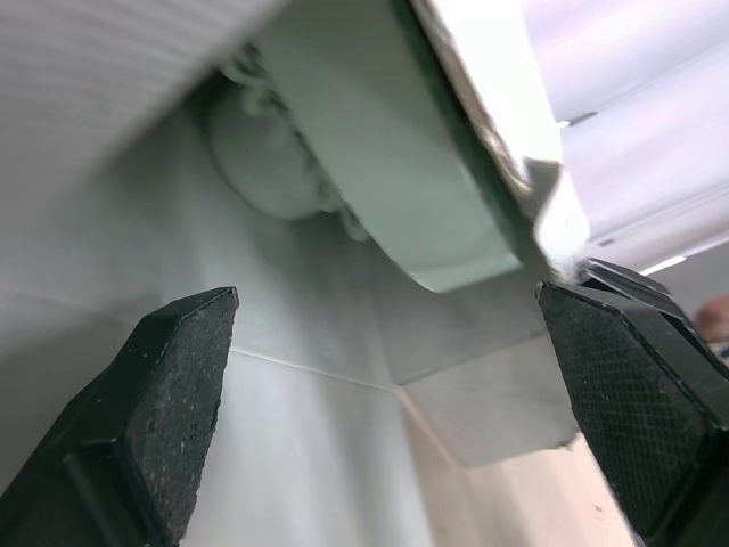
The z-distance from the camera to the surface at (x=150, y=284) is 0.100 meters.
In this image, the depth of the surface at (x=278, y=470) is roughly 0.109 meters.
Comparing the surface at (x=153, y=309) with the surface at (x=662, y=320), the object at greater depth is the surface at (x=153, y=309).
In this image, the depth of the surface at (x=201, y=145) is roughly 0.137 meters.
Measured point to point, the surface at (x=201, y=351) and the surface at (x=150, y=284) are 0.030 meters apart.
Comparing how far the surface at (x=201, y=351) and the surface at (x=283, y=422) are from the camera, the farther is the surface at (x=283, y=422).
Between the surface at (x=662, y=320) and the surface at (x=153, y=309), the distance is 0.099 meters.
